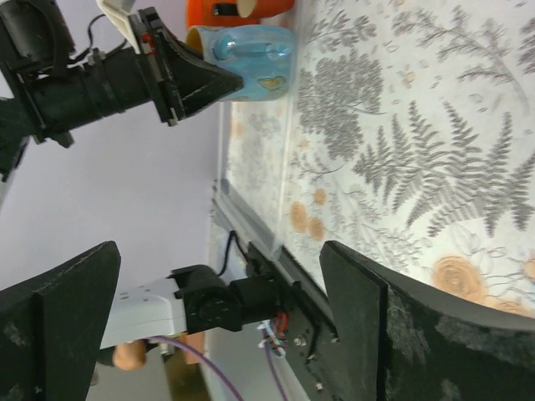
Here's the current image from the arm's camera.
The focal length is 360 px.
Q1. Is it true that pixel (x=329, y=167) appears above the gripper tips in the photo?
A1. Yes.

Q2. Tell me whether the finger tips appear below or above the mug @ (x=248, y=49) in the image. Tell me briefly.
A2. In the image, the finger tips are below the mug @ (x=248, y=49).

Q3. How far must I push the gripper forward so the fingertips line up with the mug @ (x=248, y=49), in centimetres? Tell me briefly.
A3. The approach-axis offset between the TCP and the mug @ (x=248, y=49) is 29.7 centimetres.

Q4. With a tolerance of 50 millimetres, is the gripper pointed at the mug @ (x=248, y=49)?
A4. No.

